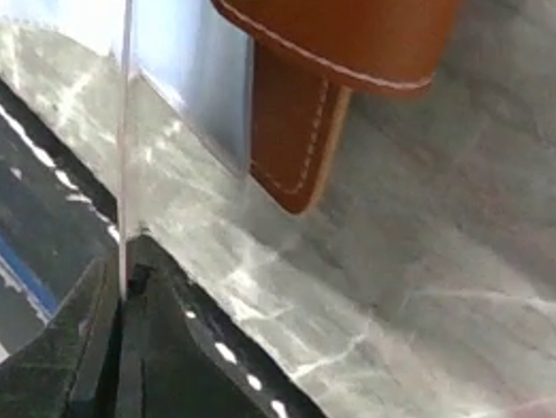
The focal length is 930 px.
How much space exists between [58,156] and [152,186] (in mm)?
44

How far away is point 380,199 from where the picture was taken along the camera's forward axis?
167 mm

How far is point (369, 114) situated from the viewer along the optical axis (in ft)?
0.525

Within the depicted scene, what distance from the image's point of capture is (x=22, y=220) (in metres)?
0.287

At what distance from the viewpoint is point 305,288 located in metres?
0.196

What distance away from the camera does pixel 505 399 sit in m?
0.169

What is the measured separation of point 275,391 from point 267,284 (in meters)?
0.033

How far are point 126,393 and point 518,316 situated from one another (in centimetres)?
8.6

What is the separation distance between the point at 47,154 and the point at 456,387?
13.3cm

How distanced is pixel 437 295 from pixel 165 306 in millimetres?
64

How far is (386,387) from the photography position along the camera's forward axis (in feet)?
0.629

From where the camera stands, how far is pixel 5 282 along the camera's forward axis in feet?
0.999

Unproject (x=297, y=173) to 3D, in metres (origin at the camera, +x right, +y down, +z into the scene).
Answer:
(0.003, -0.006, 0.156)

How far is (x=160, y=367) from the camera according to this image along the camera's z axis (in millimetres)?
97

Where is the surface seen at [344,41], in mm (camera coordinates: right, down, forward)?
(8, -22, 124)

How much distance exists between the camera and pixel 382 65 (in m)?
0.125

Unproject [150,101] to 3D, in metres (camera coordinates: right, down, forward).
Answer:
(-0.029, -0.024, 0.205)

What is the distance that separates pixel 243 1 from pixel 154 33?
0.046 m
